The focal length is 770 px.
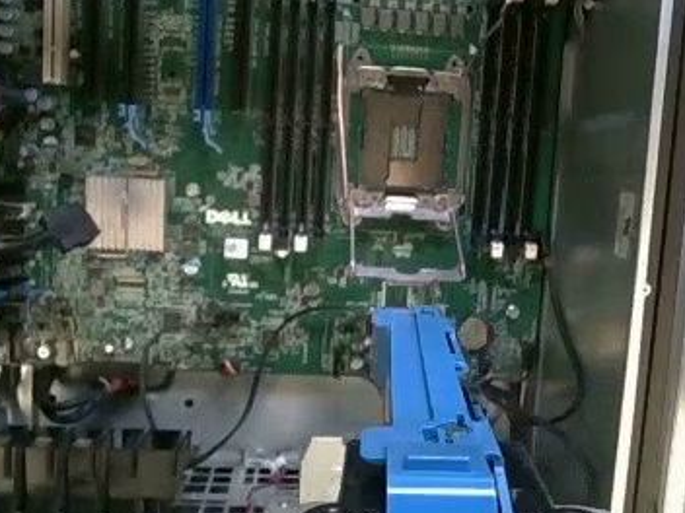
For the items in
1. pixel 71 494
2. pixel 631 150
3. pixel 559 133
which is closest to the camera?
pixel 631 150

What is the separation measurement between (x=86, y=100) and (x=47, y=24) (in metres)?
0.045

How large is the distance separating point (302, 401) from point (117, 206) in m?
0.164

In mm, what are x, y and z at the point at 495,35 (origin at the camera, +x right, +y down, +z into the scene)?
(90, -131, 448)

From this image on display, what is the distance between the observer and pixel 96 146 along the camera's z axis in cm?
44.7

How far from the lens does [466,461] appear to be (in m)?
0.124

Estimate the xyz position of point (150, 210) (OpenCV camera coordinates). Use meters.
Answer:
(-0.110, -0.026, 0.447)

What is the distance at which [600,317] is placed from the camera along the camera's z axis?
36.7cm

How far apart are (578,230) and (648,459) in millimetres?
133

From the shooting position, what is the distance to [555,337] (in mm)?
443

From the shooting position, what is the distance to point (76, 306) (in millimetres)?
460

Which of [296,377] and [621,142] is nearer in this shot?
[621,142]

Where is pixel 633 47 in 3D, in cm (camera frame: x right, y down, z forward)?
(13.2, -9.5, 33.9)

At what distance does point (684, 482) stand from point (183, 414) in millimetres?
339

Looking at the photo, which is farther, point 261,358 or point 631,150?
point 261,358

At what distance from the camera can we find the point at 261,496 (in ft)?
1.442

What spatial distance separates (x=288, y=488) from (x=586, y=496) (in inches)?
6.78

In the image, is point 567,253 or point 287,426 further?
point 287,426

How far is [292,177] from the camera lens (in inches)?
17.77

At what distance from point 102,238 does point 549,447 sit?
0.287 m

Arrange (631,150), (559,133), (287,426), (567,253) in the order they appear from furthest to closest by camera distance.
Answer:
1. (287,426)
2. (559,133)
3. (567,253)
4. (631,150)

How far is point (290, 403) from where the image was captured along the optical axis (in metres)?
0.486

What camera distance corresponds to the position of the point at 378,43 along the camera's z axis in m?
0.446
